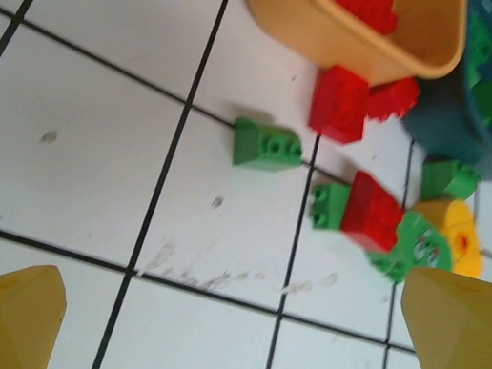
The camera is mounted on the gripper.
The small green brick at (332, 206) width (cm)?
about 2.3cm
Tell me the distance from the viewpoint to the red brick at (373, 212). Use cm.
about 24.0cm
